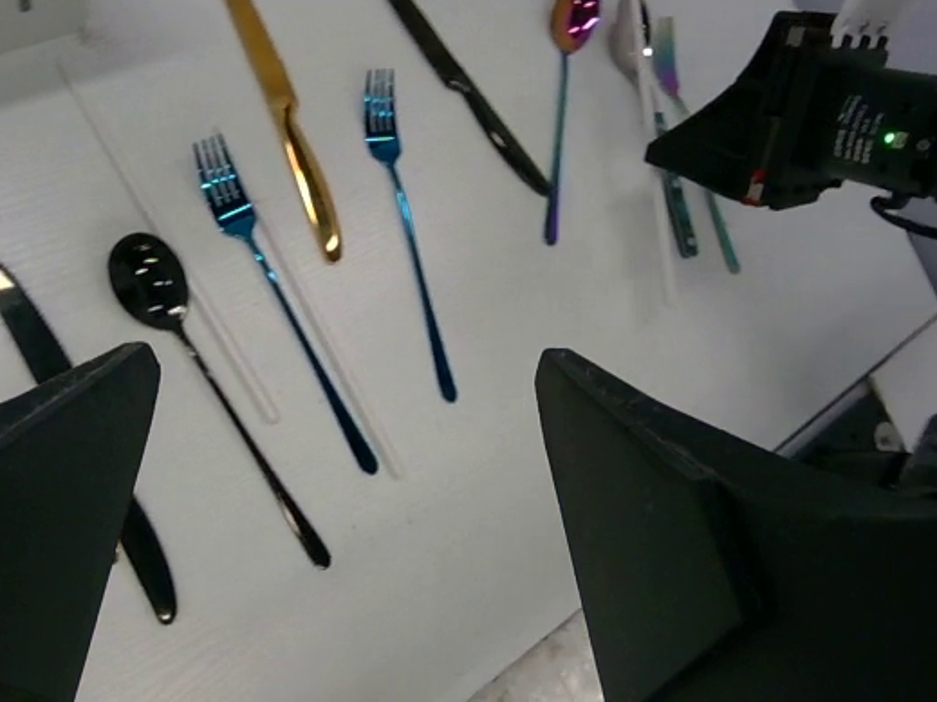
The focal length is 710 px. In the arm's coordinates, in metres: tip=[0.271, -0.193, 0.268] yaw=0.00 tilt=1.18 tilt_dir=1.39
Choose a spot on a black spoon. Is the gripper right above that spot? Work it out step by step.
Black spoon: pixel (148, 278)
Spot straight below the gripper: (174, 423)
Offset right in the picture ≈ -0.021 m
Offset up in the picture ≈ 0.072 m
Picture right, in the arm's axes = (cos(yaw), sin(yaw)) = (cos(0.00), sin(0.00)) = (1.000, 0.000)
Picture up, in the arm's axes = (-sin(yaw), cos(yaw)) = (0.000, 1.000)
Move = offset right × picture right + offset up × picture up = -0.021 × (1.000, 0.000) + 0.072 × (0.000, 1.000) = (-0.021, 0.072) m
New position = tip + move = (0.271, -0.193) + (-0.021, 0.072) = (0.250, -0.121) m
Distance to move = √((-0.021)² + 0.072²) = 0.075 m
Lined up (within 0.02 m)? 0.075 ≥ 0.02, so no
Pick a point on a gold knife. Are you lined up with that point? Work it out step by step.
Gold knife: pixel (264, 60)
Spot straight below the gripper: (174, 423)
Offset right in the picture ≈ 0.036 m
Offset up in the picture ≈ 0.219 m
Picture right, in the arm's axes = (cos(yaw), sin(yaw)) = (cos(0.00), sin(0.00)) = (1.000, 0.000)
Picture up, in the arm's axes = (-sin(yaw), cos(yaw)) = (0.000, 1.000)
Move = offset right × picture right + offset up × picture up = 0.036 × (1.000, 0.000) + 0.219 × (0.000, 1.000) = (0.036, 0.219) m
New position = tip + move = (0.271, -0.193) + (0.036, 0.219) = (0.307, 0.026) m
Distance to move = √(0.036² + 0.219²) = 0.222 m
Lined up (within 0.02 m)? 0.222 ≥ 0.02, so no
